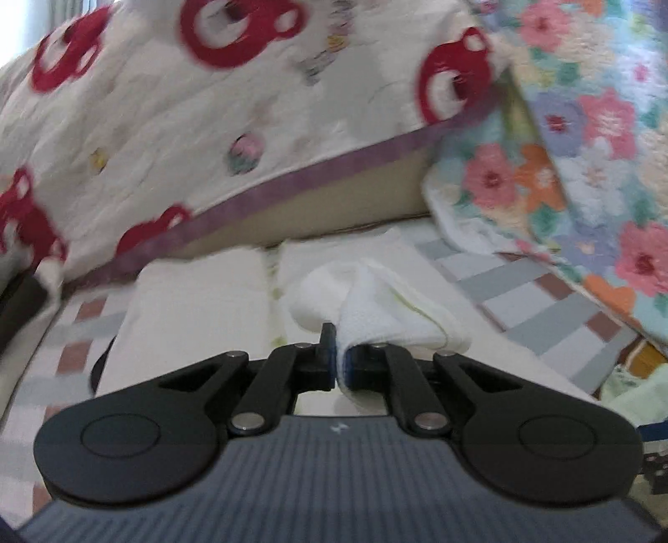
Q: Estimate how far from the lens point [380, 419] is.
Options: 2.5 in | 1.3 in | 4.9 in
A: 2.5 in
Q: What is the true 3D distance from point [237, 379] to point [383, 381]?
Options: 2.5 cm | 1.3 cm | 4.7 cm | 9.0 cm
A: 4.7 cm
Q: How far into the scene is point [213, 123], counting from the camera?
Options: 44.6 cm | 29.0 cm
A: 44.6 cm
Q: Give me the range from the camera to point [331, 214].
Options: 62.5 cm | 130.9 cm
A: 62.5 cm
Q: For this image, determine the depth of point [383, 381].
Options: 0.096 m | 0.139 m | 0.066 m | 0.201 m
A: 0.096 m
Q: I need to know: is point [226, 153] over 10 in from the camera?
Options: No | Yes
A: Yes
